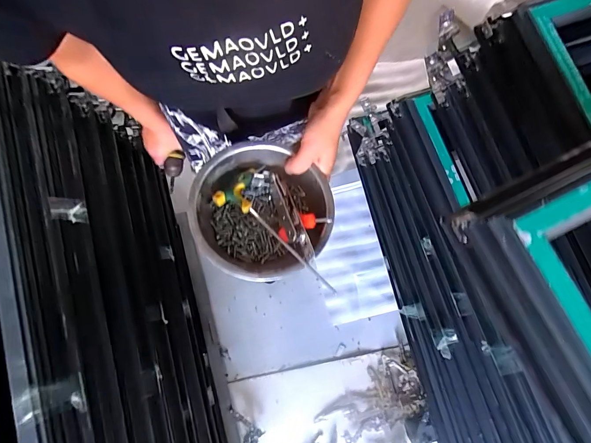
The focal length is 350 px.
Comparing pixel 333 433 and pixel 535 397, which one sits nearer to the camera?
pixel 535 397

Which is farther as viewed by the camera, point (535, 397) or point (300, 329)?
point (300, 329)

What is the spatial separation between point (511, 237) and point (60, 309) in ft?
2.318

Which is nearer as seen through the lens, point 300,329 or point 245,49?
point 245,49

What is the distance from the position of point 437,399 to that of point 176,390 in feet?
2.461

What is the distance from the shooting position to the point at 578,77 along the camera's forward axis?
0.411m

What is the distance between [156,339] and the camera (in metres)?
0.884

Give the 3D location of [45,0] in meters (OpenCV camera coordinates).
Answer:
(-0.211, -0.188, 0.314)

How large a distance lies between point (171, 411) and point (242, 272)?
0.625m

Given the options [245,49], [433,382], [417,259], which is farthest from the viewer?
[433,382]

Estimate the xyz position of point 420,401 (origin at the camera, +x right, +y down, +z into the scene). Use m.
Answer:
(0.459, 0.662, 1.233)

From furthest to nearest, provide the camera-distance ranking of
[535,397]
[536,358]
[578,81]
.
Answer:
1. [535,397]
2. [578,81]
3. [536,358]

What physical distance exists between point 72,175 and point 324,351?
1043mm

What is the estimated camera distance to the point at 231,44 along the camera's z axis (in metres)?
0.271

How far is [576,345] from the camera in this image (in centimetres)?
30.1

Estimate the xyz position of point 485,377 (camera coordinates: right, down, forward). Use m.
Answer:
(0.414, 0.339, 0.717)

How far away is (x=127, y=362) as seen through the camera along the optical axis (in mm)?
718

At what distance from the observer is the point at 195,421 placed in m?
0.973

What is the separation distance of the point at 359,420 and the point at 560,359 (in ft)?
3.747

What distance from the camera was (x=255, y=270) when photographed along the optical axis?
1.422 ft

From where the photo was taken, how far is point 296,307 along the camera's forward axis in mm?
1401

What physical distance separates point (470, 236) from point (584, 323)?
5.09 inches

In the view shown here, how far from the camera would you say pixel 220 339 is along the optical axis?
4.540ft
